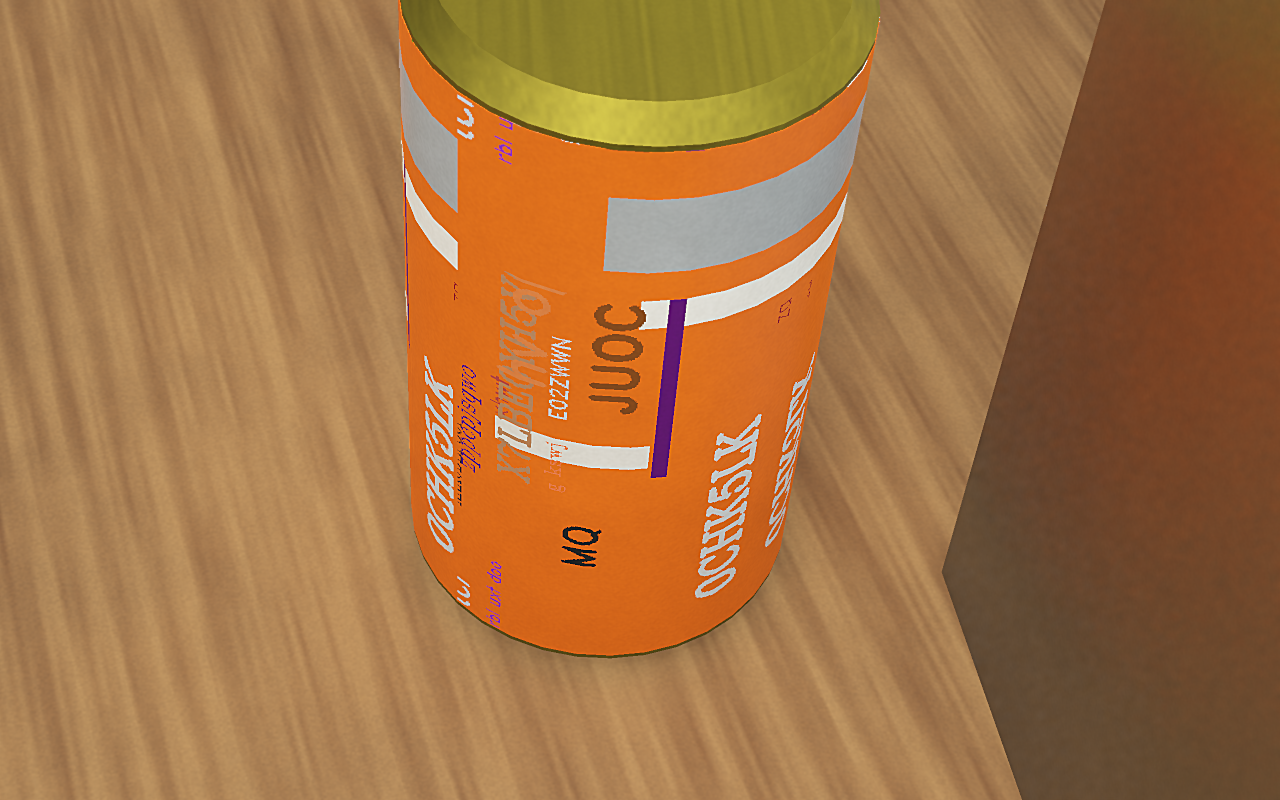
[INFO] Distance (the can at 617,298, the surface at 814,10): 4.7 cm.
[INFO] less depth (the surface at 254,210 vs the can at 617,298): The can at 617,298.
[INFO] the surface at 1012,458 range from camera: 33.2 cm.
